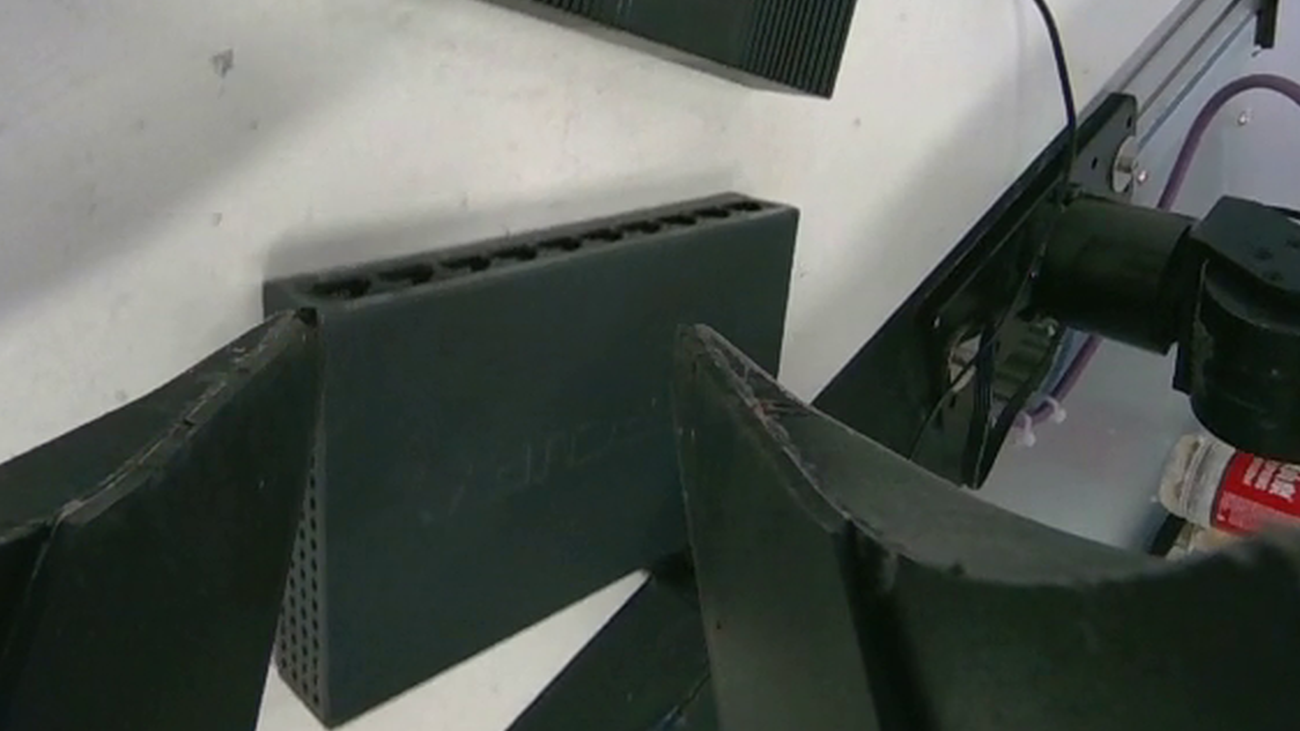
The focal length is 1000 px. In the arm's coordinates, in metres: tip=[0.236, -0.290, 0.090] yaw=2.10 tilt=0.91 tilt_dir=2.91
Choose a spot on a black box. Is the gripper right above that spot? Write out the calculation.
Black box: at (493, 491)
Spot straight below the gripper: (247, 226)
Offset right in the image ≈ 0.047 m
Offset up in the image ≈ -0.069 m
Image right, in the arm's axes = (cos(yaw), sin(yaw)) = (cos(2.10), sin(2.10)) = (-0.505, 0.863)
Image up, in the arm's axes = (-sin(yaw), cos(yaw)) = (-0.863, -0.505)
Move = offset right × image right + offset up × image up = 0.047 × (-0.505, 0.863) + (-0.069) × (-0.863, -0.505) = (0.036, 0.075) m
Target = tip + move = (0.236, -0.290) + (0.036, 0.075) = (0.272, -0.215) m
Distance to move = √(0.036² + 0.075²) = 0.083 m
Lined up (within 0.02 m)? 0.083 ≥ 0.02, so no
